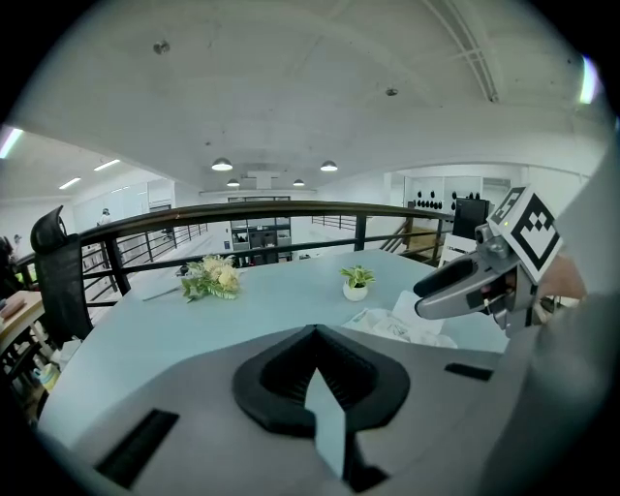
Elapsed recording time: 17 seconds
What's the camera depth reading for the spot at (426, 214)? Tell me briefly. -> 1.15 m, roughly.
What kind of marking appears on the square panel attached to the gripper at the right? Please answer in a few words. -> A black-and-white fiducial marker pattern
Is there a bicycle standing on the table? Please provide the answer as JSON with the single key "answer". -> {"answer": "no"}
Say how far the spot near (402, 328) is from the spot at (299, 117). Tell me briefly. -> 4.40 m or so.
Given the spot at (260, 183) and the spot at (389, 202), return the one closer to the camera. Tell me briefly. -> Going with the spot at (389, 202).
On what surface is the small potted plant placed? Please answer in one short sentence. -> The small potted plant is placed on a pale blue-green tabletop.
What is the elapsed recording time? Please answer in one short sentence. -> The elapsed recording time is 17 seconds.
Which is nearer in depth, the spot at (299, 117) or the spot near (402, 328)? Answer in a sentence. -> It's the spot near (402, 328).
